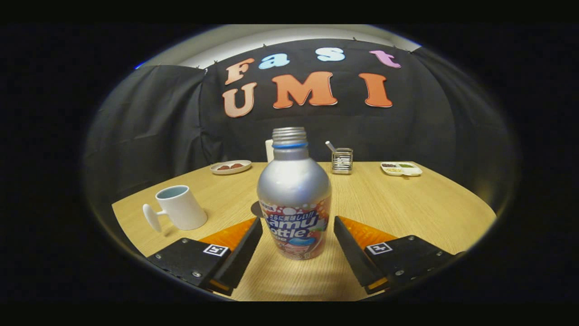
- If you had to point to where the white cup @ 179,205 is, would you point left or right of centre?
1) left
2) right
- 1
- If the bottle @ 294,187 were picked up and set down right beside the white cup, would it have moved mostly away from the camera or toward the camera?
1) toward the camera
2) away from the camera
- 2
- Would the centre of the photo get closer to the white cup if the white cup were nudged slightly rightward?
1) no
2) yes
- 2
